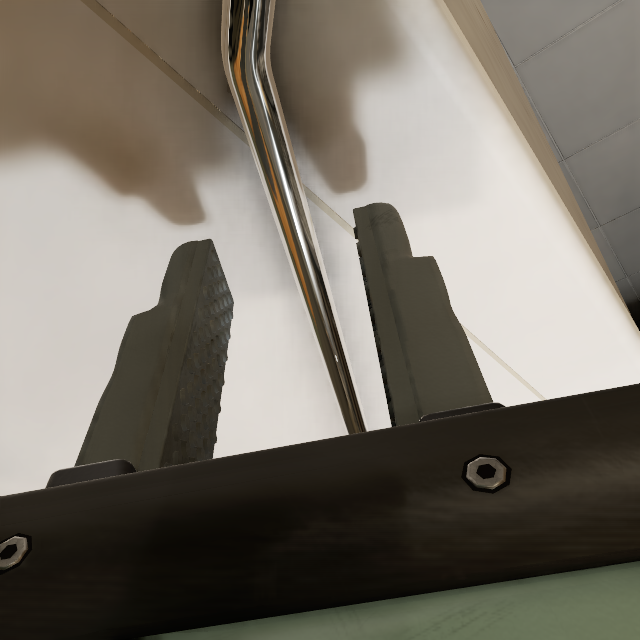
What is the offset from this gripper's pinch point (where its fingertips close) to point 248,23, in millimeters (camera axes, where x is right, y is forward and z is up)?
(-6, -38, 40)

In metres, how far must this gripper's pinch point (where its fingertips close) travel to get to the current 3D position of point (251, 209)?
0.025

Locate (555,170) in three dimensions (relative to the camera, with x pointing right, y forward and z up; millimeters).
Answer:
(123, 313, 78)

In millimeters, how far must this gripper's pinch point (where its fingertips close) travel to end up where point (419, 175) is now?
44

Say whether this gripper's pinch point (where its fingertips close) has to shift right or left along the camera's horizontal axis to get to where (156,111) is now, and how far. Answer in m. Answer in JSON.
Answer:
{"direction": "left", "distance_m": 0.030}

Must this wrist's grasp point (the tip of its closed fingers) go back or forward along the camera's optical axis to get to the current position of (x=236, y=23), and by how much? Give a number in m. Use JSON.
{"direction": "back", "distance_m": 0.038}

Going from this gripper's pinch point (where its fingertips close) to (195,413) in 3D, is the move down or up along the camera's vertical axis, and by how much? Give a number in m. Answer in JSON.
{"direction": "down", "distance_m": 0.033}

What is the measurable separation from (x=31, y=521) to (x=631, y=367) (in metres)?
0.280

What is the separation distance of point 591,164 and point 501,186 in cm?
136.6

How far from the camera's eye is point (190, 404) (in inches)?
4.22

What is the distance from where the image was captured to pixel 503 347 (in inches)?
9.91

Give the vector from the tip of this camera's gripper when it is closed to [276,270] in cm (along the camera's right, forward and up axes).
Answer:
(-0.7, 4.0, 0.0)

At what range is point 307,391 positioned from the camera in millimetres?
266

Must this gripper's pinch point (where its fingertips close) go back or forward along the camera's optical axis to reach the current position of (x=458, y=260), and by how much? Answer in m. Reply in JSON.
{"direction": "forward", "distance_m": 0.046}

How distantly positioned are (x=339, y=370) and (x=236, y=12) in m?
0.129

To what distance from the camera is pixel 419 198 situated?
0.564ft

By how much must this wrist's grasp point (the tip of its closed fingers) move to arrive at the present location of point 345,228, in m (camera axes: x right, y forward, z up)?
(0.015, 0.027, 0.011)

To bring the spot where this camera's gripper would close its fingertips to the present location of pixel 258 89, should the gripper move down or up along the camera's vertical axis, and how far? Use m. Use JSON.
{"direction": "up", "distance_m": 0.032}

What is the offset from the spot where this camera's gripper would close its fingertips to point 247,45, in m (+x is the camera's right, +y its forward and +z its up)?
(-0.007, -0.035, 0.038)

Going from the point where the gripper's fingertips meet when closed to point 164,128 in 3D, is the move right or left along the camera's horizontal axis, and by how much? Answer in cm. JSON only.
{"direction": "left", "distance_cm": 3.0}
